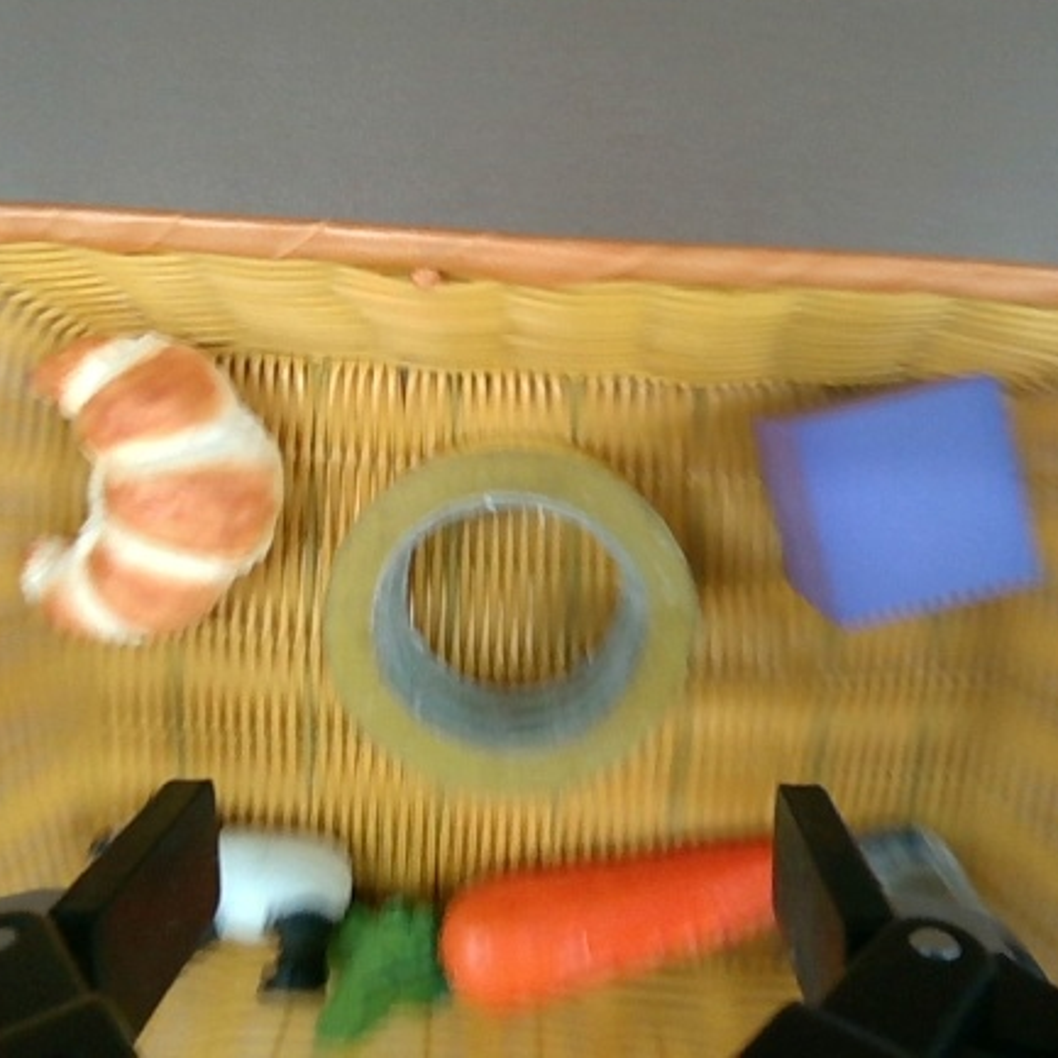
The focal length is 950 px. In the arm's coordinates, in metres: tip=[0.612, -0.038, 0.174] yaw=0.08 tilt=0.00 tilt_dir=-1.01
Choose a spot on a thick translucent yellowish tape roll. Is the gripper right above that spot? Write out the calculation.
Thick translucent yellowish tape roll: pixel (475, 734)
Going straight down, the gripper lands at: (526, 612)
Gap right in the image ≈ -0.016 m
Gap up in the image ≈ -0.030 m
Image right, in the arm's axes = (cos(yaw), sin(yaw)) = (cos(0.08), sin(0.08)) = (0.997, 0.080)
Image up, in the arm's axes = (-sin(yaw), cos(yaw)) = (-0.080, 0.997)
Move = gap right · image right + gap up · image up = -0.016 · (0.997, 0.080) + (-0.030) · (-0.080, 0.997) = (-0.014, -0.031) m
New position = tip + move = (0.612, -0.038) + (-0.014, -0.031) = (0.598, -0.069) m
Distance to move = √((-0.014)² + (-0.031)²) = 0.034 m
Lined up (within 0.02 m)? 0.034 ≥ 0.02, so no
